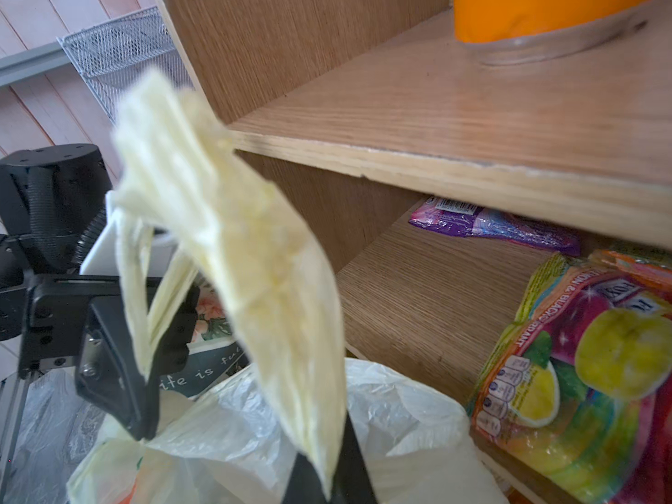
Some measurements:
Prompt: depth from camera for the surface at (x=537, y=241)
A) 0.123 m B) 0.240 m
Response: B)

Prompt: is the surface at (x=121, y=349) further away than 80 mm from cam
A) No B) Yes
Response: B)

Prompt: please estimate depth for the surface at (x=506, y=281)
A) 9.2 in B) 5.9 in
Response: A)

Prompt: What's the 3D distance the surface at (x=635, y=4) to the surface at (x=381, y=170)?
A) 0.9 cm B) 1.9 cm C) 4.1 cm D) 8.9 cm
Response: D)

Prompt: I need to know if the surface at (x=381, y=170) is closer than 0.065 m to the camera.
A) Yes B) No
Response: B)

